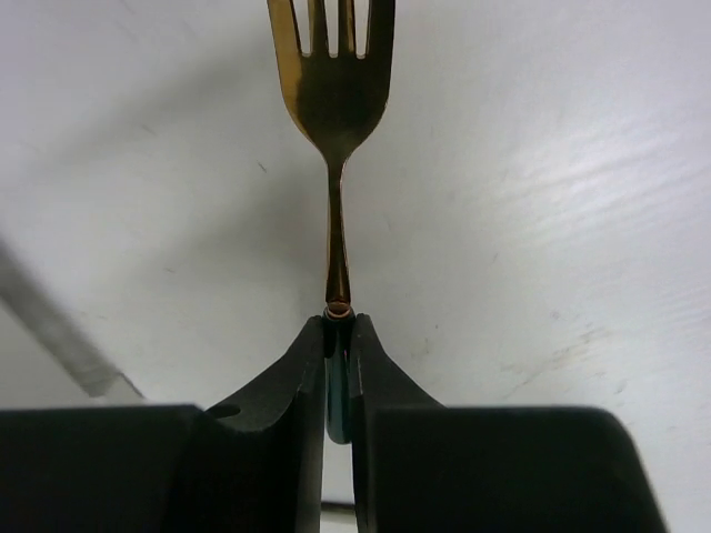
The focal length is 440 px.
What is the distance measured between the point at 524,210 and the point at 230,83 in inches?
3.89

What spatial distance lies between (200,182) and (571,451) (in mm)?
139

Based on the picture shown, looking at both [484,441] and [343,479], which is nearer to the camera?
[484,441]

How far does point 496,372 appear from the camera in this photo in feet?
0.60

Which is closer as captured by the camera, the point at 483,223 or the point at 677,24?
the point at 677,24

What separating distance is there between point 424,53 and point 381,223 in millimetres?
54

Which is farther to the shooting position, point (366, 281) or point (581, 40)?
point (366, 281)

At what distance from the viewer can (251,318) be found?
0.18m

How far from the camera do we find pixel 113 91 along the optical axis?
0.429 feet

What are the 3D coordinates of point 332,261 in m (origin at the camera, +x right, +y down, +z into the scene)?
(-0.007, -0.002, 0.126)

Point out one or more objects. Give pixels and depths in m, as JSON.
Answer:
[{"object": "gold fork", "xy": [331, 94], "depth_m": 0.105}]

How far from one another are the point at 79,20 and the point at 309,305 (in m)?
0.11

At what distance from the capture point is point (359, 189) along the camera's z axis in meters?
0.14

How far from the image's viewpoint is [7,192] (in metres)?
0.15

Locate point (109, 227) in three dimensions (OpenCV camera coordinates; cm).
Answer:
(-9.0, -1.5, 15.8)

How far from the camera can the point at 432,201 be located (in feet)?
0.47

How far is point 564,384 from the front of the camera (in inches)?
7.25

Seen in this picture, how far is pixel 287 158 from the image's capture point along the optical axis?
0.454 ft
